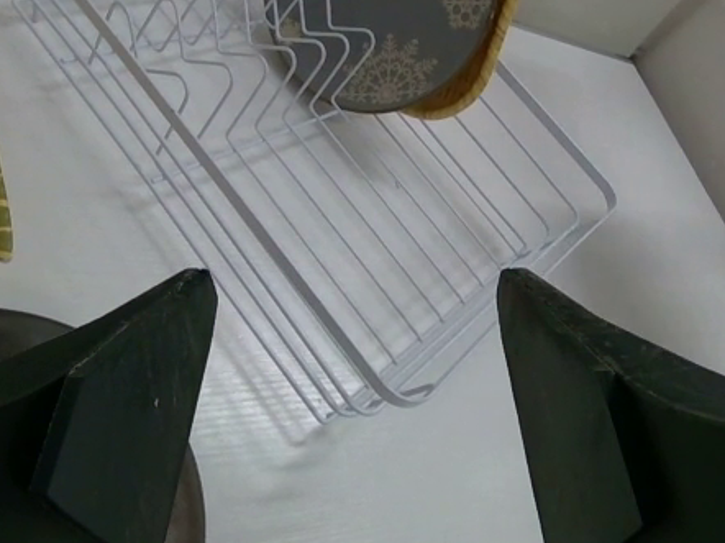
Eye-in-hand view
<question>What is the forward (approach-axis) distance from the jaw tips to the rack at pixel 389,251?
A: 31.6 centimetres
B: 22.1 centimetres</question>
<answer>B</answer>
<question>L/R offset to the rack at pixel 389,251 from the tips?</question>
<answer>1.6 centimetres to the right</answer>
